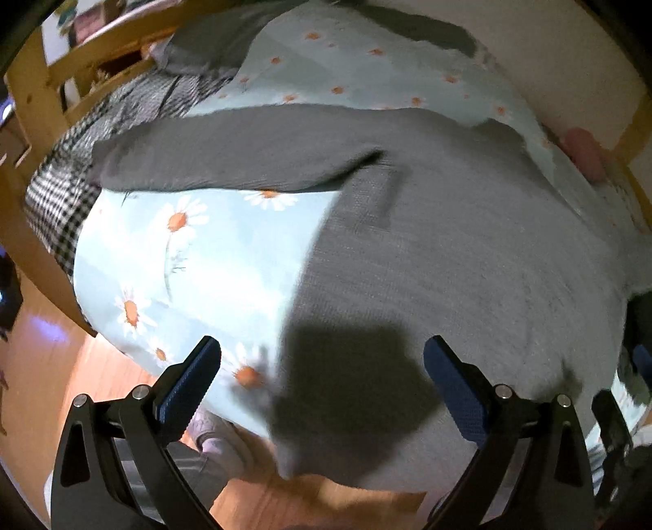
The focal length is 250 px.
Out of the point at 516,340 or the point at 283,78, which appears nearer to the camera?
the point at 516,340

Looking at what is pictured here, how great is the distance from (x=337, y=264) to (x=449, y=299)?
0.108 meters

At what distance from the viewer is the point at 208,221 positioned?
0.209 metres

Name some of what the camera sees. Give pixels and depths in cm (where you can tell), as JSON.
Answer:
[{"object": "large grey knit sweater", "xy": [469, 253], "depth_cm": 22.6}, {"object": "daisy-print bedspread", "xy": [196, 261], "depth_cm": 20.0}, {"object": "checked blanket", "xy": [65, 192]}]

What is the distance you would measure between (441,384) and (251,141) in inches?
11.22

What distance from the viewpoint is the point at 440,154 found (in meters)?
0.292

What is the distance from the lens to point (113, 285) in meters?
0.200

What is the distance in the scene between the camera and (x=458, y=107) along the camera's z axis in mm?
343

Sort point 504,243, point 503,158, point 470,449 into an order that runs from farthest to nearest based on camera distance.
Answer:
point 503,158 > point 504,243 > point 470,449

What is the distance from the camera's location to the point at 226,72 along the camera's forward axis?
0.383 metres

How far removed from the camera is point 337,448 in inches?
7.28

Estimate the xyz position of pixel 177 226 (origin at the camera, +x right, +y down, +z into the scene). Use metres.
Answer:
(-0.135, -0.047, 0.206)

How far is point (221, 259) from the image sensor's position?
201mm

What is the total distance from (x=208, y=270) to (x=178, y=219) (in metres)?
0.063

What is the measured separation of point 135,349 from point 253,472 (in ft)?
1.768

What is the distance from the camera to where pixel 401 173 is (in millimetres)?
252

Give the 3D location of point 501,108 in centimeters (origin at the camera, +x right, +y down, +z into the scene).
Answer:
(38.9, -35.9, 33.4)

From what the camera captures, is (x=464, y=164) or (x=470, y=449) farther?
(x=464, y=164)
